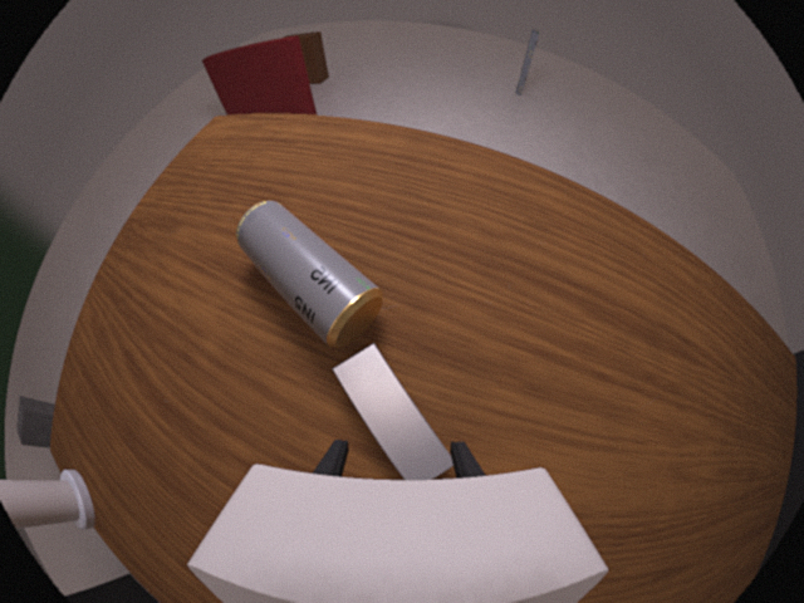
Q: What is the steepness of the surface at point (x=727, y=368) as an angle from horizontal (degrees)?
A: 0
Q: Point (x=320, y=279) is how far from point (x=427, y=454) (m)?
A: 0.129
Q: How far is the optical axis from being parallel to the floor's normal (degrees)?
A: 21
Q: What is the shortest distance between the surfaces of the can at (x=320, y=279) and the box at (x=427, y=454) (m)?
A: 0.013
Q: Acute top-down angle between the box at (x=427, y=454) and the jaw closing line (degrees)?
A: 56
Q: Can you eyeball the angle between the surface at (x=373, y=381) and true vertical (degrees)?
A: 90
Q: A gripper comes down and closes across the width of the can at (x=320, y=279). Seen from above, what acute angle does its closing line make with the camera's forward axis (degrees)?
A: 42
